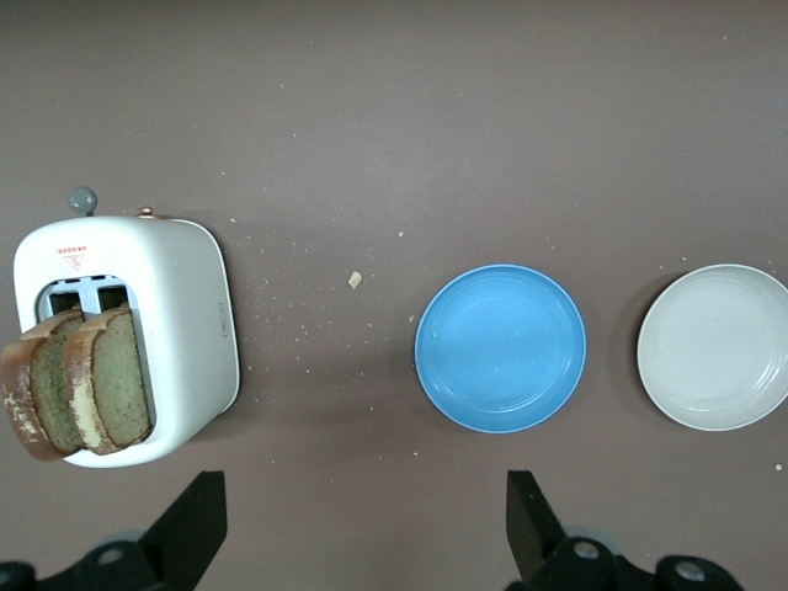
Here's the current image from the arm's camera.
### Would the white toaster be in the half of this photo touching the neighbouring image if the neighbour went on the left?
Yes

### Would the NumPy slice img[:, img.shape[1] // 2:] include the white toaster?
No

